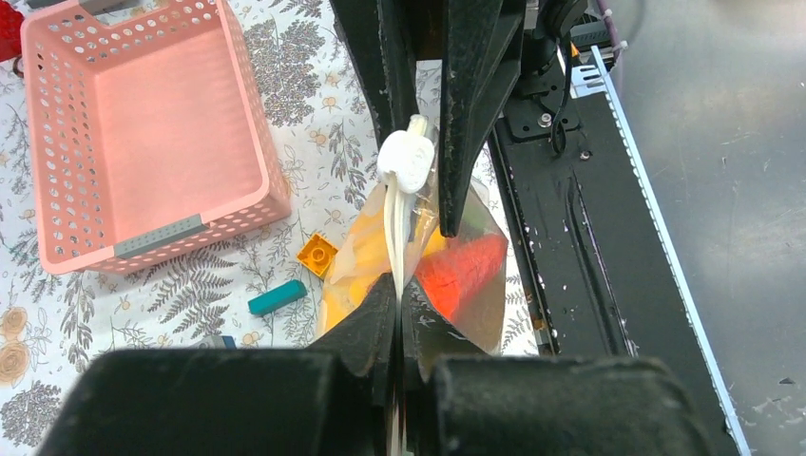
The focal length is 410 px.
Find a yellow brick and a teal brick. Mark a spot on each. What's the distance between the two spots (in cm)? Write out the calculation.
Yellow brick: pixel (316, 255), depth ≈ 39.9 cm
Teal brick: pixel (277, 297), depth ≈ 38.1 cm
Offset in the image plane ≈ 5.2 cm
Depth offset = 39.9 − 38.1 = 1.8 cm
Distance = √(offset in the image plane² + depth offset²) = √(5.2² + 1.8²) = 5.5 cm
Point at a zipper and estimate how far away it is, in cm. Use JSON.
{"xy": [393, 237], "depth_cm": 12.2}
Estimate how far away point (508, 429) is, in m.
0.03
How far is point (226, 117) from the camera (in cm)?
46.4
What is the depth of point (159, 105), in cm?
47.7
